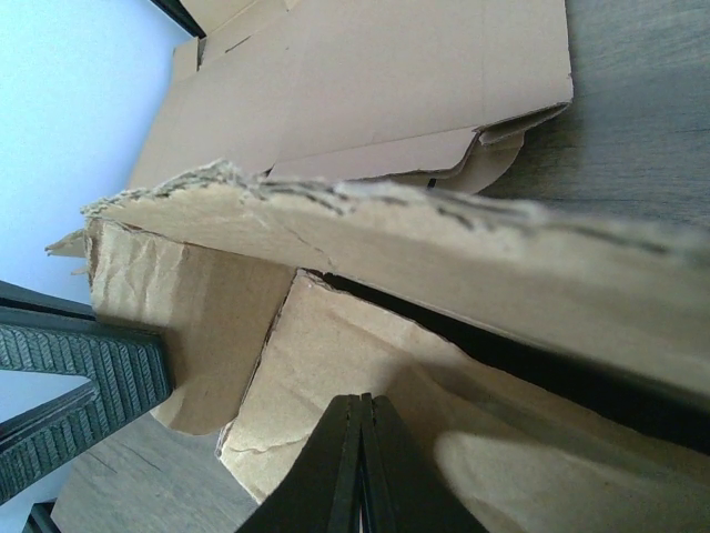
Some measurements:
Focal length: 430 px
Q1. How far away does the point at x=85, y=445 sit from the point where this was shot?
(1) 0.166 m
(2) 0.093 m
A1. (2)

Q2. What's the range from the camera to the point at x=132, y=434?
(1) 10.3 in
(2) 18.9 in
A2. (2)

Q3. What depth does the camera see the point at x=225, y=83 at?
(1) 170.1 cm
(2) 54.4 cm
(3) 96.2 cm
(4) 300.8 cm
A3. (2)

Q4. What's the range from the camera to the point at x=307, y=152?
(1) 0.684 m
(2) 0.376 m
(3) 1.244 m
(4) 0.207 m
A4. (2)

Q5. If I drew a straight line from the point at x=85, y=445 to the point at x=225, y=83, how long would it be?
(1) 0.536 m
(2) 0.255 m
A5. (1)

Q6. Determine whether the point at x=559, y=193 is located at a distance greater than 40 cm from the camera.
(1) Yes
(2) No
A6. (2)

